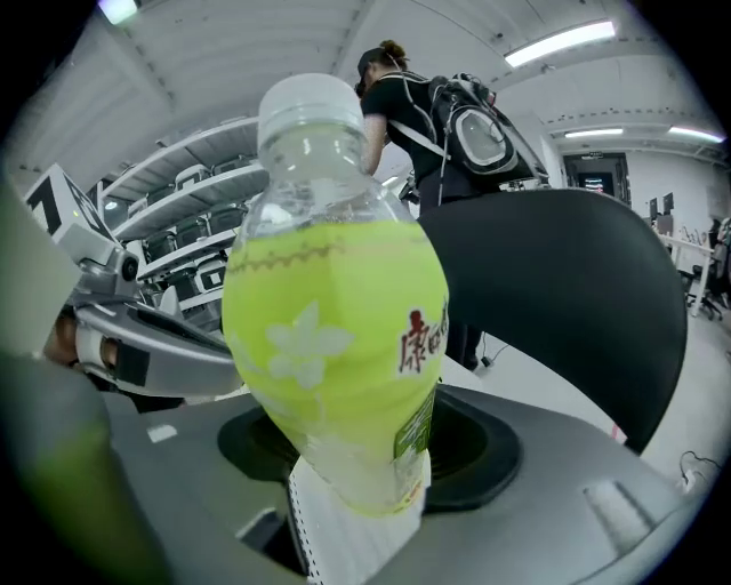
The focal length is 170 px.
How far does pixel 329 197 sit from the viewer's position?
45 mm

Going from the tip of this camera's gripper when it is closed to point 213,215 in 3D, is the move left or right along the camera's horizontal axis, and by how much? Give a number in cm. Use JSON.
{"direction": "left", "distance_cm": 111.0}

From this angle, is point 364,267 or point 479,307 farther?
point 479,307

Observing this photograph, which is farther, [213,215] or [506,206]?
[213,215]

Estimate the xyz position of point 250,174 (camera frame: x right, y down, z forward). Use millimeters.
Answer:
(-830, -892, 946)

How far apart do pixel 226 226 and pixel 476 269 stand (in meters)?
1.495

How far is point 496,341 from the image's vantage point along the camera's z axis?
3.189 ft

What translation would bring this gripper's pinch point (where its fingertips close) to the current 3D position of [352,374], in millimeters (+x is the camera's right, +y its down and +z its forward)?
(3, -33, -63)

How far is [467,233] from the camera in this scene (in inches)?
7.97

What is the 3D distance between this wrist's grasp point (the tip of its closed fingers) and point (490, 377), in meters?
0.979

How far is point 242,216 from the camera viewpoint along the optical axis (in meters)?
1.050

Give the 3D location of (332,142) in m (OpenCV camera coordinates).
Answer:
(-0.011, -0.050, 0.044)

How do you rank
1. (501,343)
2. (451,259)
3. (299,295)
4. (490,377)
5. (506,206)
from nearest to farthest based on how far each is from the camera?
(299,295), (506,206), (451,259), (490,377), (501,343)

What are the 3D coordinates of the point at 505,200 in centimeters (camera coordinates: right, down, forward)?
(16.7, -11.7, 15.7)

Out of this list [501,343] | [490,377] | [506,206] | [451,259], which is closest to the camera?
[506,206]

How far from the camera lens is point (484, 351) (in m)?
0.923

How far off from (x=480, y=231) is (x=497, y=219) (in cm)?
2.6

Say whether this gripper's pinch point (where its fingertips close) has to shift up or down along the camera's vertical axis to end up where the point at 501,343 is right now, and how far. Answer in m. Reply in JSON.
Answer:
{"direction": "down", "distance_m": 0.240}

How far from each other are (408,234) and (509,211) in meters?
0.204

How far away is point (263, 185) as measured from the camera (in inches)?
48.28

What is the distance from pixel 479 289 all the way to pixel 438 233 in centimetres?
11.1

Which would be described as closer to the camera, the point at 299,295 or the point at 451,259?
the point at 299,295

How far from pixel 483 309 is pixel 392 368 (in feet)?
0.615

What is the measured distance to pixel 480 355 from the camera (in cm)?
90.1

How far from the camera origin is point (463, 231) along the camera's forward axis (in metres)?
0.209

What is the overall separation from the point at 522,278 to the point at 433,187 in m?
0.423

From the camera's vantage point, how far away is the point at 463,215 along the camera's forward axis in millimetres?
211
